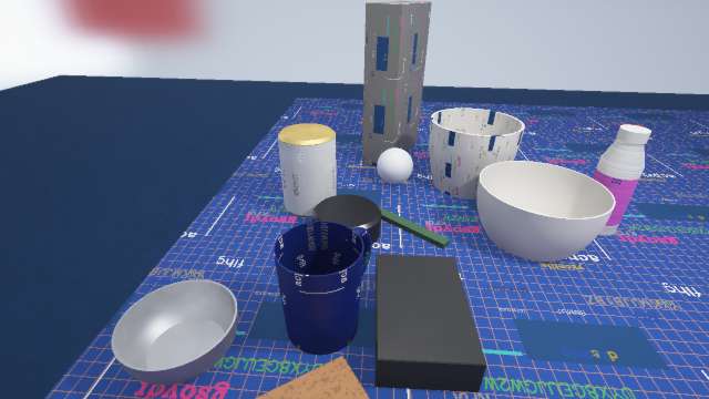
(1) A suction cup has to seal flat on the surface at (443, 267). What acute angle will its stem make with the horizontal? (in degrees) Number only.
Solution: 90
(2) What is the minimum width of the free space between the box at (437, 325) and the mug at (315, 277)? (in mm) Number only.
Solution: 7
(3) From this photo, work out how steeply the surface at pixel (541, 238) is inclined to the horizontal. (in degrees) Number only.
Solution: 80
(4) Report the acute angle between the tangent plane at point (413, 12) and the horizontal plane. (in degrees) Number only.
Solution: 90
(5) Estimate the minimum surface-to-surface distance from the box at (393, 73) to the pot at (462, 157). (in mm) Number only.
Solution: 58
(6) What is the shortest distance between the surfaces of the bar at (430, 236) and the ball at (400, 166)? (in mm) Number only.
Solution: 60
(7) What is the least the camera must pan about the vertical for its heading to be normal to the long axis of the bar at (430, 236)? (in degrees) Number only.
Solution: 43
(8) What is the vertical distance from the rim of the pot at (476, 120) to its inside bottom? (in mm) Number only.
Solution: 97
